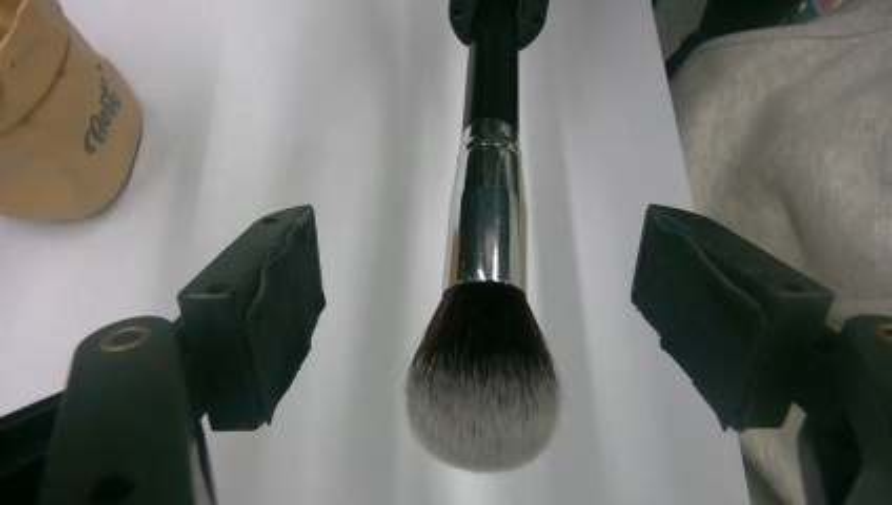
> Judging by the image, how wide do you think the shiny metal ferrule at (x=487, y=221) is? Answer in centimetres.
1.7cm
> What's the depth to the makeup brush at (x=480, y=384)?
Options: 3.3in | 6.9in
3.3in
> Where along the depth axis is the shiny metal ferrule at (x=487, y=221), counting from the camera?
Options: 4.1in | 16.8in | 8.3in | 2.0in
4.1in
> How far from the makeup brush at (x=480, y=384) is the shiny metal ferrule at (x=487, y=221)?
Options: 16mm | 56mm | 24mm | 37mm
37mm
